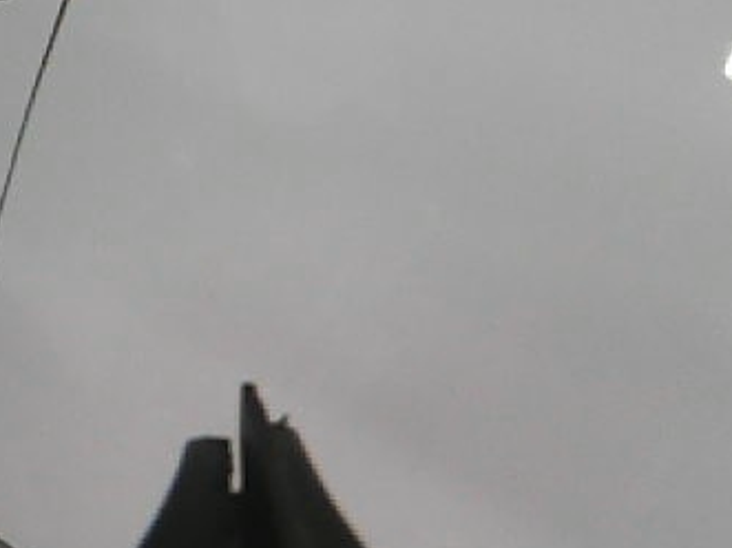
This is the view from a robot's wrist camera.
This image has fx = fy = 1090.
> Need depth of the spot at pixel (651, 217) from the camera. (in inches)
around 13.2 in
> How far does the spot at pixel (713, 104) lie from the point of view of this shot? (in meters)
around 0.327 m
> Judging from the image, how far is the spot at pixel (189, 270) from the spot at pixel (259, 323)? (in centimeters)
around 3.3 cm
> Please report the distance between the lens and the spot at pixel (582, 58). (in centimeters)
around 33.7 cm
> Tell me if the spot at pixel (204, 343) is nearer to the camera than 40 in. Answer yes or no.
yes
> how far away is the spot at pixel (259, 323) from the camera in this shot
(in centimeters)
around 38.1 cm
